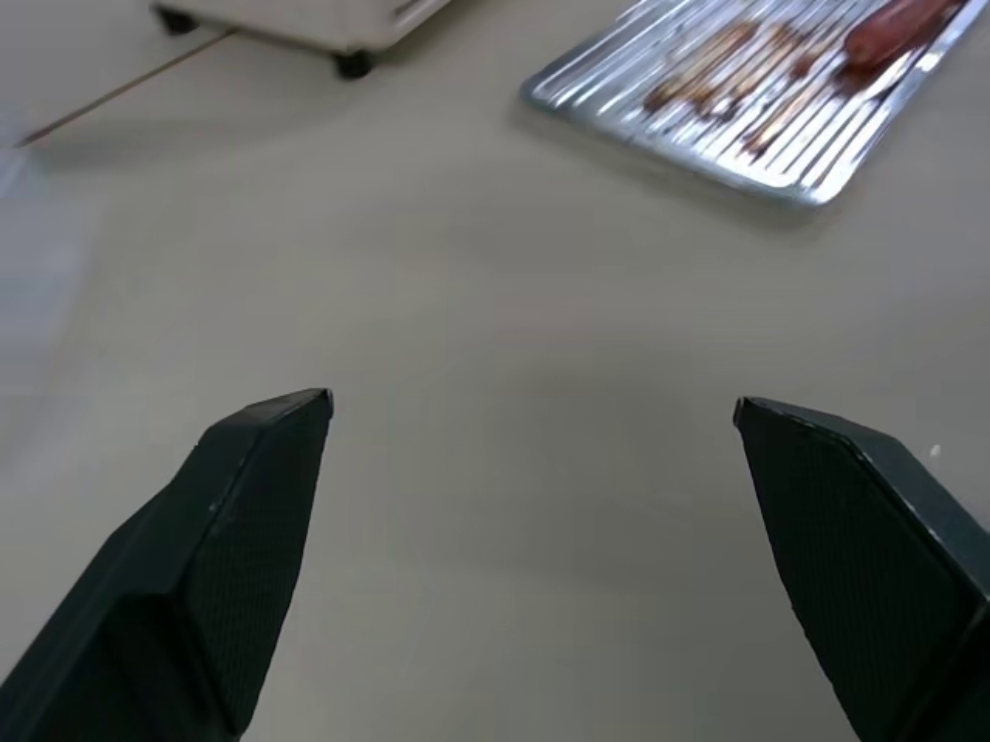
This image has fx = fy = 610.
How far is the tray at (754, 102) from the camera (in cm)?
26.7
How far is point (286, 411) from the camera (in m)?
0.082
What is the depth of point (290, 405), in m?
0.087
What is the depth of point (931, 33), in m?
0.287
